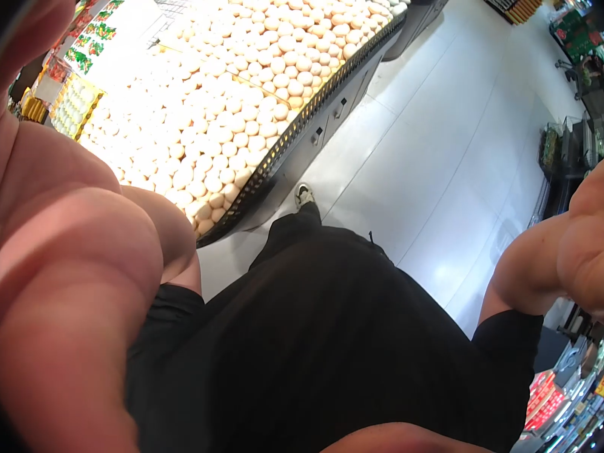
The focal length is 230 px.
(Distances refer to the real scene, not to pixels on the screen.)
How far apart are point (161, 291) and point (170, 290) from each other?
11 millimetres

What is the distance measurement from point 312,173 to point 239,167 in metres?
0.952

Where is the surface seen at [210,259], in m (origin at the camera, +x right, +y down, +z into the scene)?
(-0.606, 0.220, 1.450)

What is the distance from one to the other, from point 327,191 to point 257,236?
57.2cm

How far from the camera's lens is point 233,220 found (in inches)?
26.63

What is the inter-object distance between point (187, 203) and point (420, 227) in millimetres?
1391

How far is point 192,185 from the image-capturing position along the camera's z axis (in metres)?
0.572

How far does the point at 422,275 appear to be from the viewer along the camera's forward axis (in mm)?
1417

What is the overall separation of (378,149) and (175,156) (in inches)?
49.21

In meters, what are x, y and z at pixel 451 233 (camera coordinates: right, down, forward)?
(1.068, 0.052, 1.425)

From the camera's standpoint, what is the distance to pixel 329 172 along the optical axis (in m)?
1.464

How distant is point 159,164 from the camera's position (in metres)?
0.561

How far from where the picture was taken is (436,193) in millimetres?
1414

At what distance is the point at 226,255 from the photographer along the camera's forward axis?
58.84 inches

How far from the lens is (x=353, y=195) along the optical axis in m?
1.431

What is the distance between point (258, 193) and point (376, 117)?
118.2cm

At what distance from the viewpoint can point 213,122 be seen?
1.856ft

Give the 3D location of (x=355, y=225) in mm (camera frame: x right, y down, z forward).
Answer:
(342, -7, 1456)
